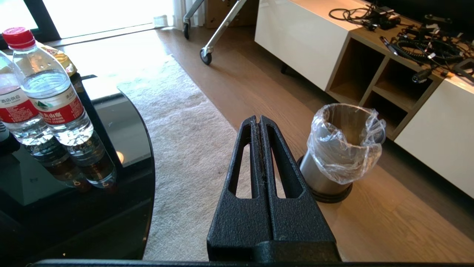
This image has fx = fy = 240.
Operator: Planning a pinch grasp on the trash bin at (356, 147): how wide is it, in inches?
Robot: 8.2 inches
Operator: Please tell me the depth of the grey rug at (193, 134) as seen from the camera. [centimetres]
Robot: 109.9 centimetres
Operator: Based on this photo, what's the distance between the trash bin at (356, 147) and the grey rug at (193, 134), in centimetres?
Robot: 67.8 centimetres
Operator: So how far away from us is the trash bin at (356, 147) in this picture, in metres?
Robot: 0.680 metres
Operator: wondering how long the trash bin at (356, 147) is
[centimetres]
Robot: 36.3 centimetres
